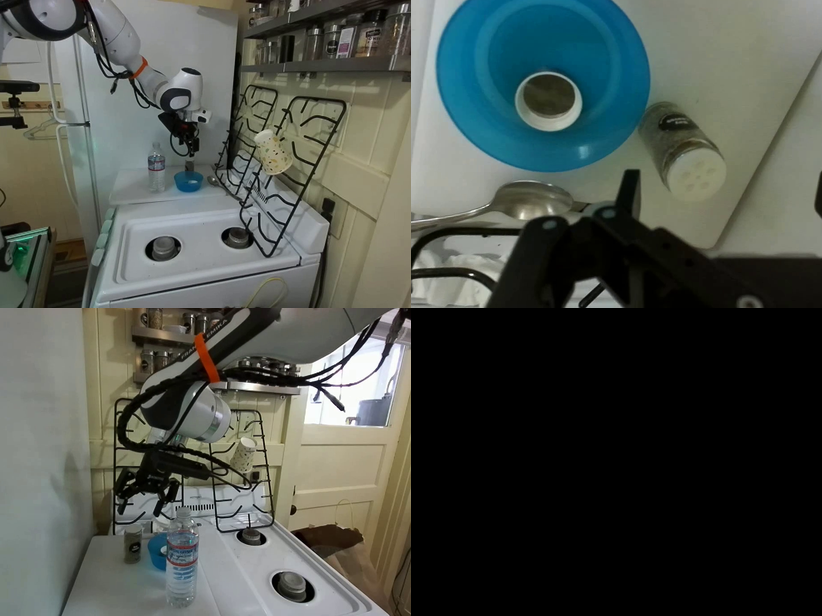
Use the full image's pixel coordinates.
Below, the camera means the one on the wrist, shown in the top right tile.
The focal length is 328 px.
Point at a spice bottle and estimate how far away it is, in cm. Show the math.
Pixel: (672, 136)
Opposite edges: (656, 170), (704, 134)
Apparent span = sqrt((704 - 656)^2 + (170 - 134)^2) = 60 px
Actual span: about 4.1 cm
Depth = focal length * actual span / apparent span = 328 * 4.1 / 60 = 22.4 cm
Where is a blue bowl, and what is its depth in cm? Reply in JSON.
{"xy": [564, 44], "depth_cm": 23.2}
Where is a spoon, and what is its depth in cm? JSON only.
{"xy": [531, 200], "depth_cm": 26.0}
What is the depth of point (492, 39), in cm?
21.4
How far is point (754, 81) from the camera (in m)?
0.294
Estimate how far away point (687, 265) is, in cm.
8.3
